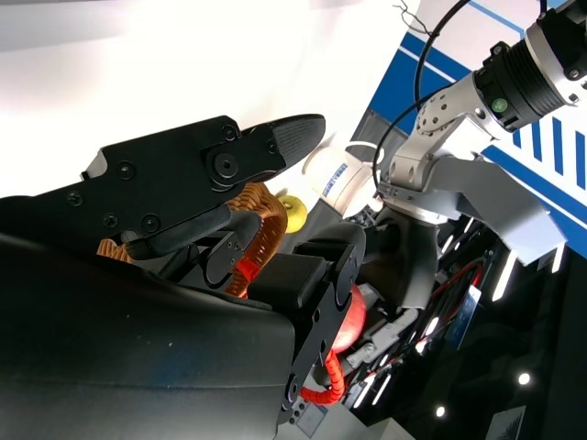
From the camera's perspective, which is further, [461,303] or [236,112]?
[461,303]

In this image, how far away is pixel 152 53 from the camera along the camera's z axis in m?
0.224

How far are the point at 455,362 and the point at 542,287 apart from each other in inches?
47.96

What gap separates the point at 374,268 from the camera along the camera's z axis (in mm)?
345

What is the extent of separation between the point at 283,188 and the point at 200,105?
0.983 feet

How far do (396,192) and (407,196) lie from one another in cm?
1.4

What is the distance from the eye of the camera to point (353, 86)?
0.570 m

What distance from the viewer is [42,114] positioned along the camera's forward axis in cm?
19.3

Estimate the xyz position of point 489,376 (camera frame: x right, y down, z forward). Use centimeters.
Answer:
(188.0, 149.6, 348.3)

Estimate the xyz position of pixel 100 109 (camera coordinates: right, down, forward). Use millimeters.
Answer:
(-120, -70, 221)

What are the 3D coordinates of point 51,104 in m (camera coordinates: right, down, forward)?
(-0.132, -0.064, 0.193)

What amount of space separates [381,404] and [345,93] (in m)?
4.834

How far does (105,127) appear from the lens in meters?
0.232

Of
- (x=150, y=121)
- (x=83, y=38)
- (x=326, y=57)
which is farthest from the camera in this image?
(x=326, y=57)

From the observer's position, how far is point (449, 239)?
5533 millimetres

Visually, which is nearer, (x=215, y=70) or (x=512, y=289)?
(x=215, y=70)

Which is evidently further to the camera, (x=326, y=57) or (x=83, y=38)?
(x=326, y=57)

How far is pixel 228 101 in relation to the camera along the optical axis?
12.82 inches

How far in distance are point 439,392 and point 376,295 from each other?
4.234 m

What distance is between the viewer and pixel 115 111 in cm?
23.0

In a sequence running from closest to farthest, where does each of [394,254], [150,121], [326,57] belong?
[150,121]
[394,254]
[326,57]

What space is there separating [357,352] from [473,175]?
187mm

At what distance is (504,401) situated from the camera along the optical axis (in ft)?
10.307
